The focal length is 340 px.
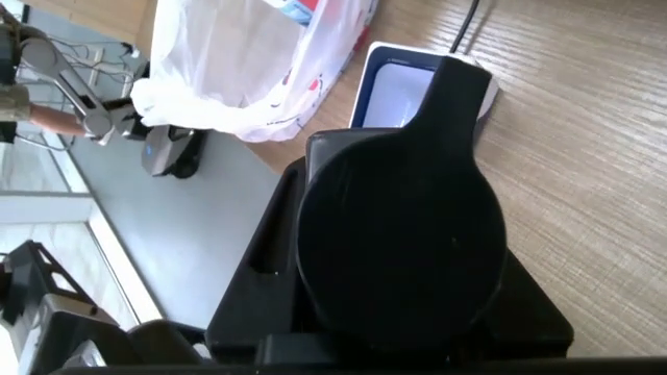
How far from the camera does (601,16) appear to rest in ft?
0.80

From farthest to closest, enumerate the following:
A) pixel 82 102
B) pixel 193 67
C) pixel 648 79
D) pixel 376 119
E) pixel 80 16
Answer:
pixel 82 102
pixel 80 16
pixel 193 67
pixel 376 119
pixel 648 79

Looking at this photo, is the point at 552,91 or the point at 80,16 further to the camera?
the point at 80,16

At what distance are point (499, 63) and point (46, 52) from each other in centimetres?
163.2

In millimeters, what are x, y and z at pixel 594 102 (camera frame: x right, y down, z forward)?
(189, -61, 247)

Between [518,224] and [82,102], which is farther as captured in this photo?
[82,102]

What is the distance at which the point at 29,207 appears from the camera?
2.49m

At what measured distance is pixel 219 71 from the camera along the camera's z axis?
1.546 ft

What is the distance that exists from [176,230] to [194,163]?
42.2cm

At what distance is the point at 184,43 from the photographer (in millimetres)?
428

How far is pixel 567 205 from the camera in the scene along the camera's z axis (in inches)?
10.04

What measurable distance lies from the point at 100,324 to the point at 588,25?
679 mm

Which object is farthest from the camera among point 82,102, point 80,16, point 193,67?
point 82,102

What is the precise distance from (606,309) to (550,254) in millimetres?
48

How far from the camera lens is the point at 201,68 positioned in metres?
0.45

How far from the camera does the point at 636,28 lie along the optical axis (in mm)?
231

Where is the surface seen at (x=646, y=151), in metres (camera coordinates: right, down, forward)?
(0.209, -0.023, 0.227)

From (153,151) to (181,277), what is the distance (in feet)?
2.33

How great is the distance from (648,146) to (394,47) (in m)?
0.19

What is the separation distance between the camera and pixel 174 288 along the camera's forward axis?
194.8 centimetres

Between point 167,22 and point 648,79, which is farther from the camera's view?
point 167,22

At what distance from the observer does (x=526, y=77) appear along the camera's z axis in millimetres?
276

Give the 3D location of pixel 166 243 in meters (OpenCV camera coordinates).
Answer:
(-0.995, 0.339, 2.016)
